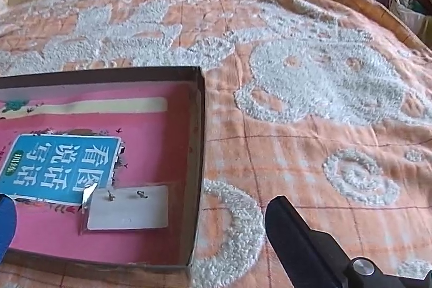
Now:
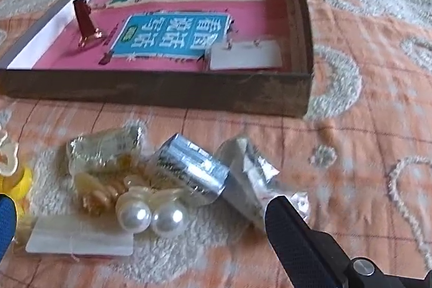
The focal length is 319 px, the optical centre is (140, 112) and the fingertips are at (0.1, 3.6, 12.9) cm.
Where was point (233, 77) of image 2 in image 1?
[102, 266]
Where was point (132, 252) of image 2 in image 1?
out of view
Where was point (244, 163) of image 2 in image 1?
out of view
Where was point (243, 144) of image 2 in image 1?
out of view
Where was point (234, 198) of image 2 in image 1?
out of view
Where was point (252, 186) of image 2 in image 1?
out of view
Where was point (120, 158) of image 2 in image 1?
out of view
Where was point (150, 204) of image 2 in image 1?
out of view
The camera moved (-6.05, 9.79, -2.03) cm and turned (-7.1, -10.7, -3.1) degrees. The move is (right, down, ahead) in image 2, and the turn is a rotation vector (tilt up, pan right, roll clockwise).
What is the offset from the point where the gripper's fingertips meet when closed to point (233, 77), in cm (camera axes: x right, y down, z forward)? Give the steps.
Same point in image 1: (102, 266)
Lens distortion: too large to triangulate
Depth by eye: about 21.7 cm
Right of the camera: about 6.5 cm
Down from the camera: about -2.4 cm
From the fingertips = (right, down, depth) - fingertips = (6.5, -2.4, 21.7) - (0.1, 3.6, 12.9) = (6.4, -6.0, 8.8) cm
Between the fingers? no
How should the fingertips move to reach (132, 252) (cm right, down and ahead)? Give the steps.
Same point in image 1: out of view, so can't triangulate
Depth by eye: about 18.1 cm
Right of the camera: about -0.5 cm
Down from the camera: about 8.6 cm
From the fingertips = (right, down, depth) - fingertips = (-0.5, 8.6, 18.1) - (0.1, 3.6, 12.9) = (-0.6, 5.0, 5.2) cm
Between the fingers? no
